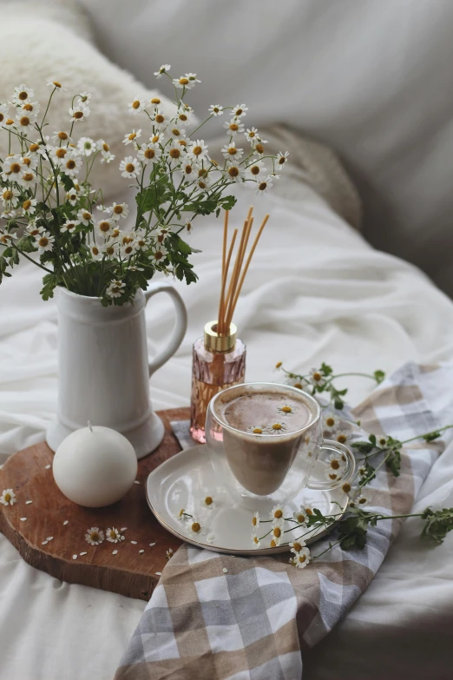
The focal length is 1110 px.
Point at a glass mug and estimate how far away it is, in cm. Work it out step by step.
Position in the image: (272, 446)
Endpoints: (207, 415), (348, 479)
Size in the image = √((348 − 207)² + (479 − 415)²) = 155 px
Actual size ≈ 13.2 cm
Depth = focal length × actual size ÷ size in the image = 1110 × 13.2 ÷ 155 = 94.5 cm
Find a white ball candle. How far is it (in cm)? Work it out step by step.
Position in the image: (95, 466)
Endpoints: (54, 478), (135, 455)
Size in the image = √((135 − 54)² + (478 − 455)²) = 84 px
Actual size ≈ 7.2 cm
Depth = focal length × actual size ÷ size in the image = 1110 × 7.2 ÷ 84 = 95.1 cm
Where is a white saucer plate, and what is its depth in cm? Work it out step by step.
Position in the image: (224, 510)
Endpoints: (146, 491), (338, 518)
Size in the image = √((338 − 146)² + (518 − 491)²) = 194 px
Actual size ≈ 16.9 cm
Depth = focal length × actual size ÷ size in the image = 1110 × 16.9 ÷ 194 = 96.7 cm
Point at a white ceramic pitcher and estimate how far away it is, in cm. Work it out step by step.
Position in the image: (110, 366)
Endpoints: (105, 425), (115, 307)
Size in the image = √((115 − 105)² + (425 − 307)²) = 118 px
Actual size ≈ 10.7 cm
Depth = focal length × actual size ÷ size in the image = 1110 × 10.7 ÷ 118 = 100.7 cm
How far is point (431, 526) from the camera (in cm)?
95.5
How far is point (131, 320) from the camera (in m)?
0.983
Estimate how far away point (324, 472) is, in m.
1.010
